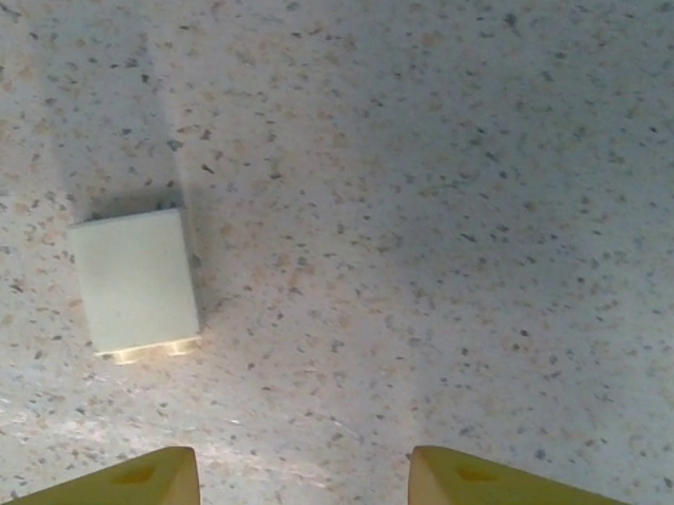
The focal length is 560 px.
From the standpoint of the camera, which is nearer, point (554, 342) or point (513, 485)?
point (513, 485)

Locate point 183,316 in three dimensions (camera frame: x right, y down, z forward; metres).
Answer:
(-0.044, 0.018, 0.158)

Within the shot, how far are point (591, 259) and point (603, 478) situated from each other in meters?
0.079

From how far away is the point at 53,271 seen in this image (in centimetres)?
16.5

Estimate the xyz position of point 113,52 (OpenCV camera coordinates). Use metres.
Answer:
(-0.066, -0.059, 0.162)

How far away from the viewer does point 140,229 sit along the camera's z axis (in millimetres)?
153

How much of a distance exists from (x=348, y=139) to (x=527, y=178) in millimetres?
60

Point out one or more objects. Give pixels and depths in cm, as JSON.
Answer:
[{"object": "small cream plastic building brick", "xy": [138, 283], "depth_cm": 15.5}]

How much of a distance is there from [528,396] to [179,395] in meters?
0.117

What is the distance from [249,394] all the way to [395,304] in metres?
0.056

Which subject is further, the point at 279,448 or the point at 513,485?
the point at 279,448

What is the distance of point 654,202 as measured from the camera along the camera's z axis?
19.3cm

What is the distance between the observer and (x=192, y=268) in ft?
0.555

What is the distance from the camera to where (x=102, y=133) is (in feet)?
0.537

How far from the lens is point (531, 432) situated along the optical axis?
196 mm

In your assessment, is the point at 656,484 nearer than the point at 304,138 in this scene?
No

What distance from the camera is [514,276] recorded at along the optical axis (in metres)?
0.189

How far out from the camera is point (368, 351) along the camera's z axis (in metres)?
0.184
